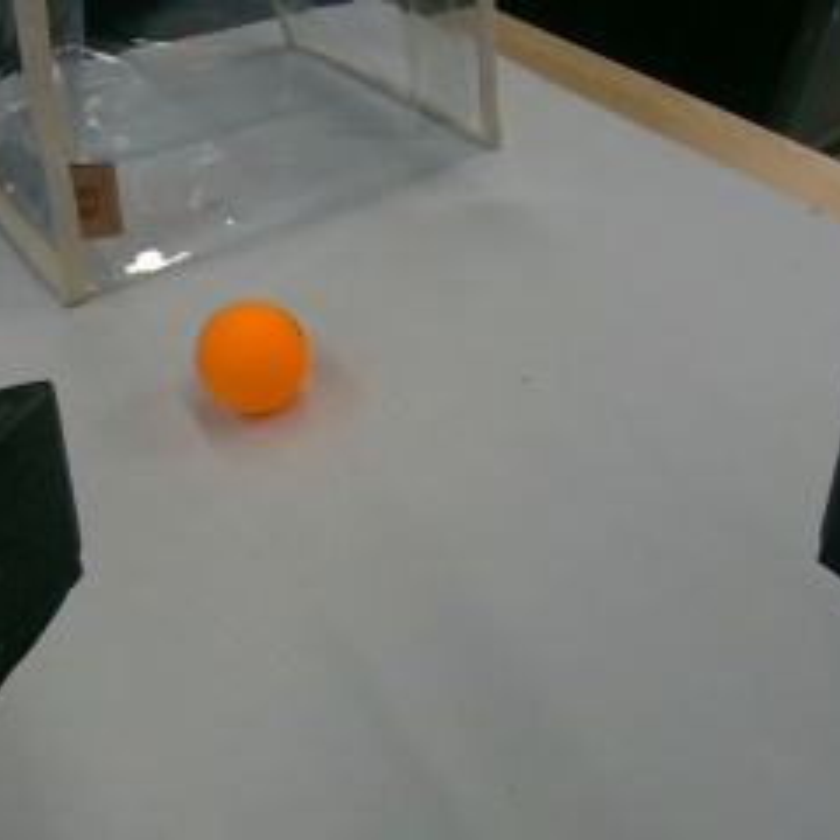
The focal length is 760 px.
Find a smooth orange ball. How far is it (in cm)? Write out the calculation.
Pixel: (250, 348)
Opposite edges: (252, 302), (252, 414)
Size in pixels = 414 - 302 = 112 px
Actual size: about 3.9 cm
Distance from the camera = focal length * actual size / size in pixels = 760 * 3.9 / 112 = 26.5 cm
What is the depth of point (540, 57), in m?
0.569
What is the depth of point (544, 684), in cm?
20.9
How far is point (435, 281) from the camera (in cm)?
34.1
